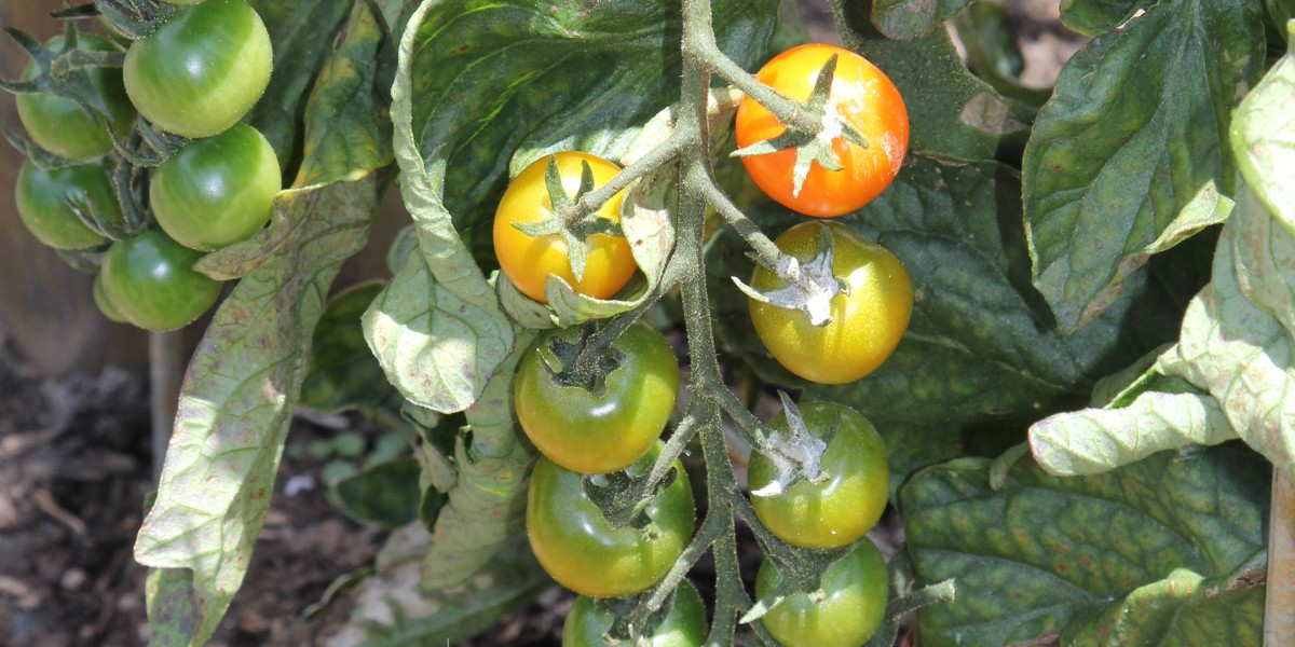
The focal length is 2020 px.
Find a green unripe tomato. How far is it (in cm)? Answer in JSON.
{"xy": [596, 538], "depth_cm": 36.8}
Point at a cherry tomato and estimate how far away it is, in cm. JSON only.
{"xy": [843, 101], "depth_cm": 33.5}
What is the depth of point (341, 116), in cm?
38.8
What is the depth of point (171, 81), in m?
0.350
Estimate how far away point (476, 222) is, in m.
0.383
